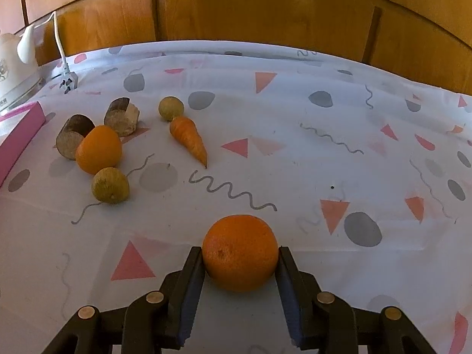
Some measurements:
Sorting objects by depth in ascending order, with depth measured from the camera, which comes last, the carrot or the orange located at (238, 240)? The carrot
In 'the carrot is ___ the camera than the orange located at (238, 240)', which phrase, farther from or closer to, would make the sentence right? Farther from
